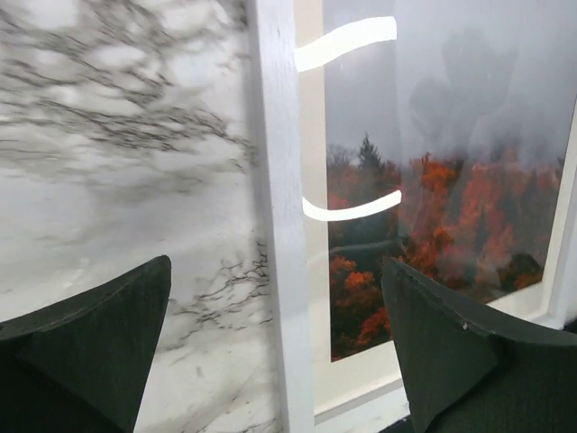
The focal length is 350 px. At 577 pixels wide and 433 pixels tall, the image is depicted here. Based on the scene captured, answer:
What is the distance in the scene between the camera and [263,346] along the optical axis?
249 mm

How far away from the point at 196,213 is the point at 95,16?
107 mm

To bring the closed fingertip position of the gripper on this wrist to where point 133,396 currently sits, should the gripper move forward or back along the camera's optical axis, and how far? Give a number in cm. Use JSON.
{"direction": "back", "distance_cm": 3.6}

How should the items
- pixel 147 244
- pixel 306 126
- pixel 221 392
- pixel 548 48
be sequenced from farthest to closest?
pixel 548 48
pixel 221 392
pixel 306 126
pixel 147 244

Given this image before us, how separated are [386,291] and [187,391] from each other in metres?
0.16

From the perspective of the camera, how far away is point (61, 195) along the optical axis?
17.5cm

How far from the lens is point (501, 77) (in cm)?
27.7

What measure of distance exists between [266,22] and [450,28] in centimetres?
13.8

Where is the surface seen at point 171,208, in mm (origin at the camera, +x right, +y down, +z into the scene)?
(-68, -7, 199)

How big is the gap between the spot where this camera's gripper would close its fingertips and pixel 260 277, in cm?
8.9

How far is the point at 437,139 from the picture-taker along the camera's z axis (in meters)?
0.27

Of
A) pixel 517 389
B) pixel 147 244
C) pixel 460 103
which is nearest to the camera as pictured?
pixel 517 389

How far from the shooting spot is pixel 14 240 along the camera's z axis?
0.563 ft

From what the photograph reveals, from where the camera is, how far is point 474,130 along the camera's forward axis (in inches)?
11.01

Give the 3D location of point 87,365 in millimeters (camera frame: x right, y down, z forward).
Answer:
(-51, 36, 87)

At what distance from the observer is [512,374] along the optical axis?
6.2 centimetres

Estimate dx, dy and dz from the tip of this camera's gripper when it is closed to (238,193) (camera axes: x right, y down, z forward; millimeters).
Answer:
(-25, -35, 64)

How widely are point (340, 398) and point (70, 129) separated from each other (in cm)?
27.3

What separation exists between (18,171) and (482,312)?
0.653ft

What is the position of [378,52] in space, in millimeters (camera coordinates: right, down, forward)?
(56, -109, 227)

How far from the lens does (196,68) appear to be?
18.6cm

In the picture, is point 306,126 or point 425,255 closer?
point 306,126

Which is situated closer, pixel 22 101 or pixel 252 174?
pixel 22 101

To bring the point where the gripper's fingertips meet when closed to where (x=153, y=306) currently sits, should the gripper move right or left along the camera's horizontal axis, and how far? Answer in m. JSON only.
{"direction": "left", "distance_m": 0.044}

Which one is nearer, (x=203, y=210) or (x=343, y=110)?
(x=203, y=210)

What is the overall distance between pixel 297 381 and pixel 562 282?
0.33 m

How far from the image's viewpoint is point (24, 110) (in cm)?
16.1
